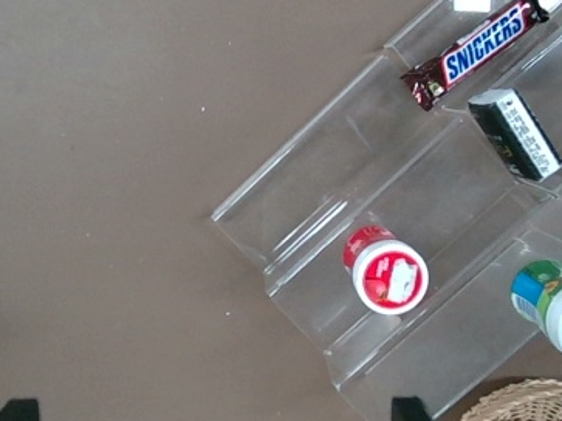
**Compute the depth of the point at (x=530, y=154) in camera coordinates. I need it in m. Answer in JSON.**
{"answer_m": 0.454}

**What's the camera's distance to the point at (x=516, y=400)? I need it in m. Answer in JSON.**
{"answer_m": 0.614}

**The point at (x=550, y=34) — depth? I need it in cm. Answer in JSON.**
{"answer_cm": 57.1}

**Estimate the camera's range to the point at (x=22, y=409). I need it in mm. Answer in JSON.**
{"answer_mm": 131}

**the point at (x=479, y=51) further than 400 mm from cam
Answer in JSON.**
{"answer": true}

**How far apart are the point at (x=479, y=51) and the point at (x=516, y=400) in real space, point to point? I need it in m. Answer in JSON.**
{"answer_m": 0.339}

